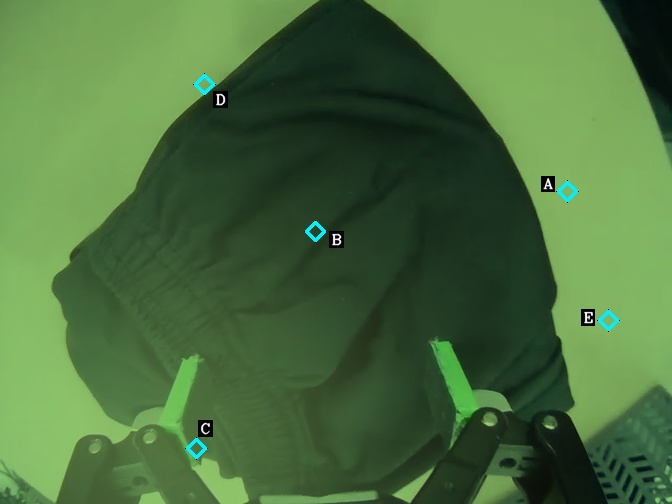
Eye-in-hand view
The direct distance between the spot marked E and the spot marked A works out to 100 millimeters.
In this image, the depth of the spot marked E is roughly 201 millimeters.
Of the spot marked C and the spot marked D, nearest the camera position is the spot marked C.
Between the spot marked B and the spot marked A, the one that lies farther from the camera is the spot marked A.
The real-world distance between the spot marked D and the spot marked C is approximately 136 millimeters.
